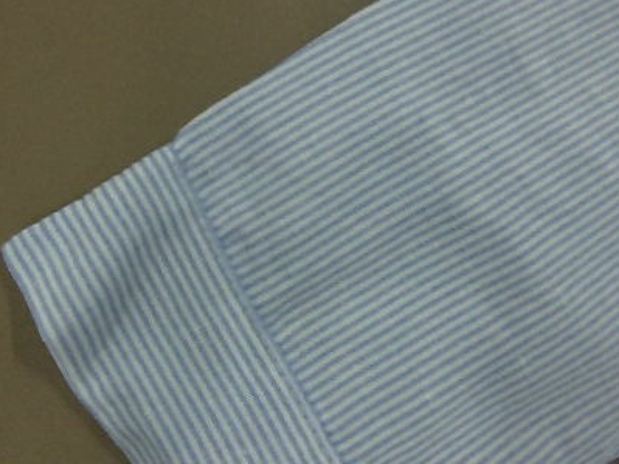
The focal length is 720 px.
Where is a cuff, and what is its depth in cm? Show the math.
Location: (196, 393)
Endpoints: (116, 440), (276, 354)
Size in pixels = sqrt((276 - 116)^2 + (440 - 354)^2) = 182 px
Actual size ≈ 4.0 cm
Depth = focal length * actual size / size in pixels = 720 * 4.0 / 182 = 15.8 cm
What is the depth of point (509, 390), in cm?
17.3
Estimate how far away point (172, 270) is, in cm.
16.2
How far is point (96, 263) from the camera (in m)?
0.158
